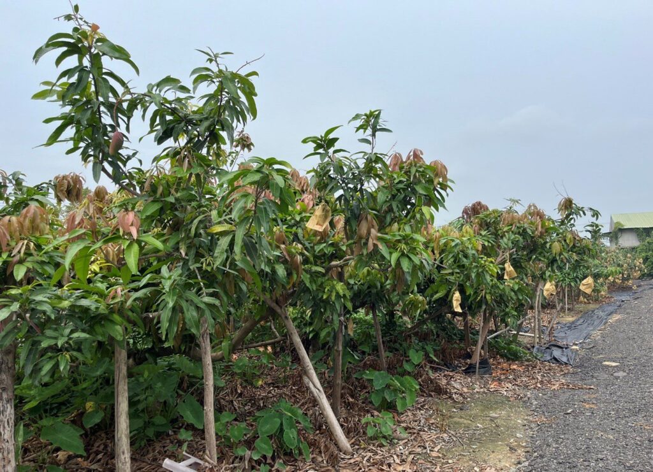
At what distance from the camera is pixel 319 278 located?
10.1 ft

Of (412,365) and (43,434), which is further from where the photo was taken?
(412,365)

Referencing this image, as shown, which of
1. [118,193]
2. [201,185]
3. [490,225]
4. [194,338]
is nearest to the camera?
[201,185]

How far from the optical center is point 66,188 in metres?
2.37

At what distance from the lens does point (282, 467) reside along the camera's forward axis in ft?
9.16

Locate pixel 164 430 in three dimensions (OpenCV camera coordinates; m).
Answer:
(-0.99, 1.19, 2.92)

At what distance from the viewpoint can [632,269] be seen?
17.9m

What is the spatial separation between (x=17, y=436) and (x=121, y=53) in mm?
1903

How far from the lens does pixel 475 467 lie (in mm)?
3076

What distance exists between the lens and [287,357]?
14.3ft

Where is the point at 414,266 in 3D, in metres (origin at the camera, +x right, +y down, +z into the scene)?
(0.54, 0.19, 2.96)

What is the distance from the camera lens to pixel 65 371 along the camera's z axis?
6.16ft

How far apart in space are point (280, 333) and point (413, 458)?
156 centimetres

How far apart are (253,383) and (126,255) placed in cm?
221

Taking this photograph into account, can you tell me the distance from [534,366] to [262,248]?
196 inches

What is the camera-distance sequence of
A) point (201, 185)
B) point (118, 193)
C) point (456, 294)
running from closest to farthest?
point (201, 185), point (118, 193), point (456, 294)

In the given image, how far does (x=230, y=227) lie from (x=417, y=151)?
1.39m

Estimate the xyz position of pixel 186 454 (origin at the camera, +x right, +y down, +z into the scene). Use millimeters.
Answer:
(-732, 1144, 2490)

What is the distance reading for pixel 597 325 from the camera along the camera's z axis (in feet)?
30.9

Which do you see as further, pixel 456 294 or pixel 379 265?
pixel 456 294

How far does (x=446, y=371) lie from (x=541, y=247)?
2.02m

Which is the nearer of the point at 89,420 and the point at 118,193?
the point at 89,420

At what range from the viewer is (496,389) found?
4.92m
